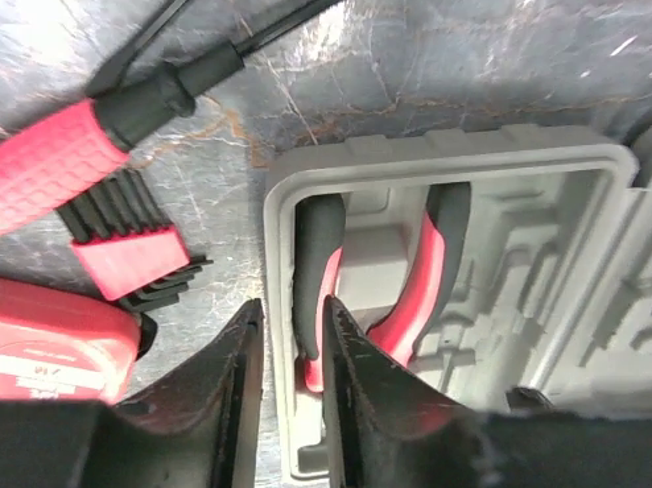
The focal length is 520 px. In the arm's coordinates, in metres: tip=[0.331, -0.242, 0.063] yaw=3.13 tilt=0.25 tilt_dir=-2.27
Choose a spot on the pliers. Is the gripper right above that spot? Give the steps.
Pliers: at (321, 215)
Going straight down, the gripper lands at: (279, 259)
Offset right in the picture ~ 0.014 m
Offset up in the picture ~ 0.015 m
Picture right, in the arm's axes = (cos(yaw), sin(yaw)) = (cos(3.13), sin(3.13)) = (-1.000, 0.012)
Picture up, in the arm's axes = (-sin(yaw), cos(yaw)) = (-0.012, -1.000)
Move = offset right * picture right + offset up * picture up = 0.014 * (-1.000, 0.012) + 0.015 * (-0.012, -1.000) = (-0.014, -0.015) m
New position = tip + move = (0.331, -0.242) + (-0.014, -0.015) = (0.317, -0.257) m
Length of the move = sqrt((-0.014)**2 + (-0.015)**2) = 0.021 m
Lined up (within 0.02 m)? 0.021 >= 0.02, so no
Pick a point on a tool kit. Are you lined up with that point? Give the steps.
Tool kit: at (525, 264)
Going straight down, the gripper lands at: (279, 259)
Offset right in the picture ~ 0.096 m
Offset up in the picture ~ -0.020 m
Picture right, in the arm's axes = (cos(yaw), sin(yaw)) = (cos(3.13), sin(3.13)) = (-1.000, 0.012)
Picture up, in the arm's axes = (-sin(yaw), cos(yaw)) = (-0.012, -1.000)
Move = offset right * picture right + offset up * picture up = 0.096 * (-1.000, 0.012) + (-0.020) * (-0.012, -1.000) = (-0.096, 0.021) m
New position = tip + move = (0.331, -0.242) + (-0.096, 0.021) = (0.235, -0.221) m
Length of the move = sqrt((-0.096)**2 + 0.021**2) = 0.098 m
Lined up (within 0.02 m)? 0.098 >= 0.02, so no
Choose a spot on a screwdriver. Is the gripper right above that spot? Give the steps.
Screwdriver: at (60, 156)
Going straight down, the gripper lands at: (279, 259)
Offset right in the picture ~ -0.058 m
Offset up in the picture ~ 0.040 m
Picture right, in the arm's axes = (cos(yaw), sin(yaw)) = (cos(3.13), sin(3.13)) = (-1.000, 0.012)
Picture up, in the arm's axes = (-sin(yaw), cos(yaw)) = (-0.012, -1.000)
Move = offset right * picture right + offset up * picture up = -0.058 * (-1.000, 0.012) + 0.040 * (-0.012, -1.000) = (0.058, -0.041) m
New position = tip + move = (0.331, -0.242) + (0.058, -0.041) = (0.389, -0.283) m
Length of the move = sqrt(0.058**2 + (-0.041)**2) = 0.071 m
Lined up (within 0.02 m)? 0.071 >= 0.02, so no
